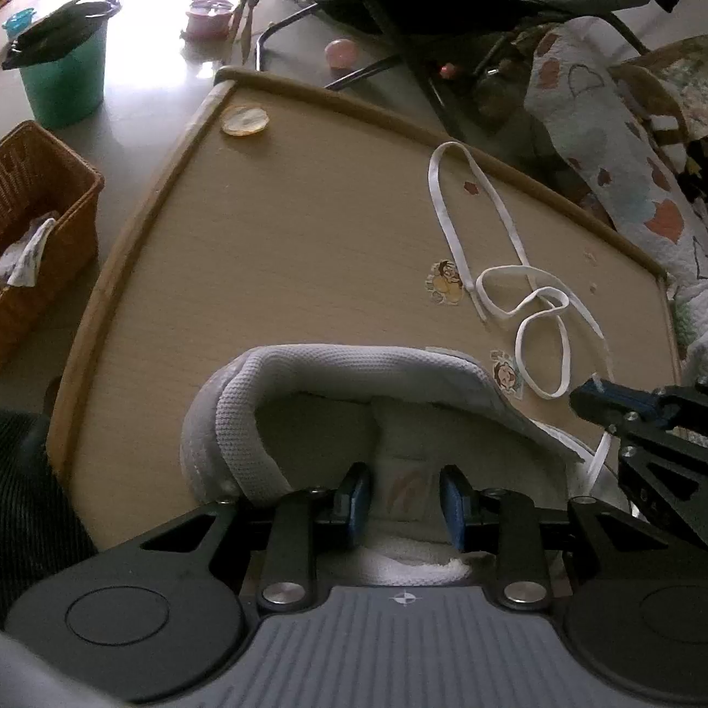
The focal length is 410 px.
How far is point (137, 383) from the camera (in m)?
0.165
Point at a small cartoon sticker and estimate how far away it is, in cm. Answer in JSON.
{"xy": [446, 281], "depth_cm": 26.1}
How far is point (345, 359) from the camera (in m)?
0.124
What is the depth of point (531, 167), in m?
1.187
